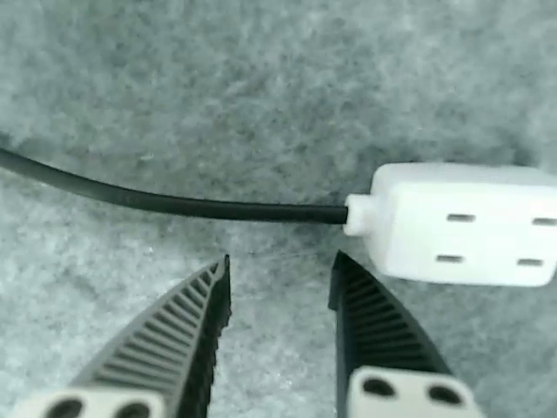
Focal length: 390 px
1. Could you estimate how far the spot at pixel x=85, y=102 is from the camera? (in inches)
That's 4.3 inches.
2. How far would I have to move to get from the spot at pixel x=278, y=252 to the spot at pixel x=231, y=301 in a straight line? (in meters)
Close to 0.022 meters.
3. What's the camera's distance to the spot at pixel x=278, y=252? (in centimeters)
Somewhere near 12.5 centimeters.
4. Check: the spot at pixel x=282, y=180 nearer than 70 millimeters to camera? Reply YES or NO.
NO.
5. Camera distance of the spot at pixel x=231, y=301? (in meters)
0.125 meters or so.
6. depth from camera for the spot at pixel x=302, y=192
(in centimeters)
I'd estimate 11.7 centimeters.
